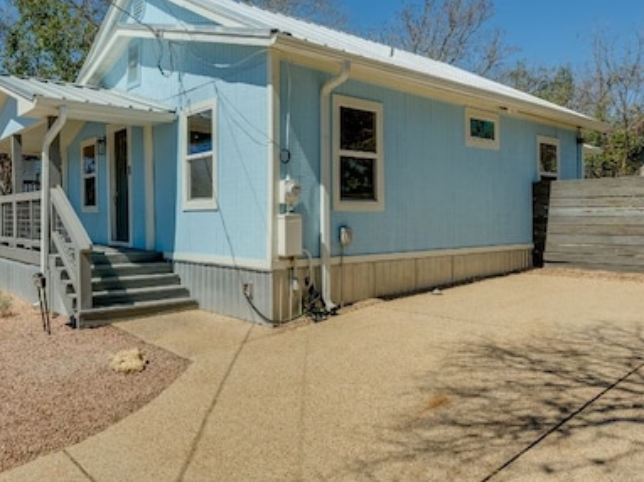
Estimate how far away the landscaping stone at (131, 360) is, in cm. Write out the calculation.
Edge pixels: (109, 367), (148, 359)
Real span ~ 34.8 cm
Span in pixels = sqrt((148 - 109)**2 + (367 - 359)**2) = 40 px
Focal length ~ 570 px
Depth = focal length * real span / span in pixels = 570 * 34.8 / 40 = 495.9 cm
